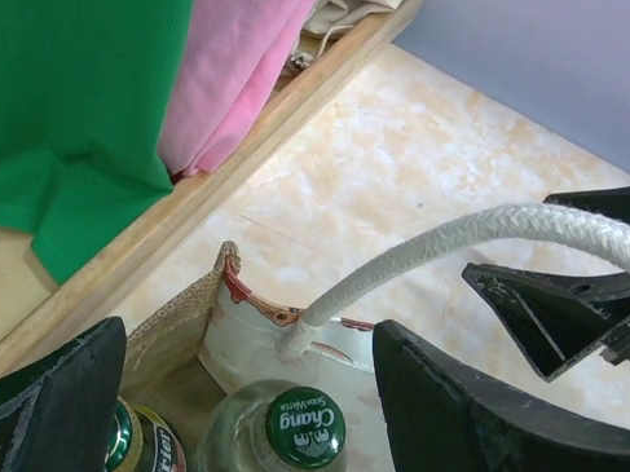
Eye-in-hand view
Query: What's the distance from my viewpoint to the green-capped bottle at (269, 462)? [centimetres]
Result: About 17cm from the camera.
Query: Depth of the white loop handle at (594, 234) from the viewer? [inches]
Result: The camera is 4in from the white loop handle at (594, 234).
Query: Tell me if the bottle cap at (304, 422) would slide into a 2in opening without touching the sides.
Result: Yep
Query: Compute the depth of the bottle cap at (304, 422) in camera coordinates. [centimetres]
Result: The bottle cap at (304, 422) sits about 16cm away.
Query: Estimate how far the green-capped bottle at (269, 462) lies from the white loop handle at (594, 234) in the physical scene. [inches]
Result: Somewhere around 5in.
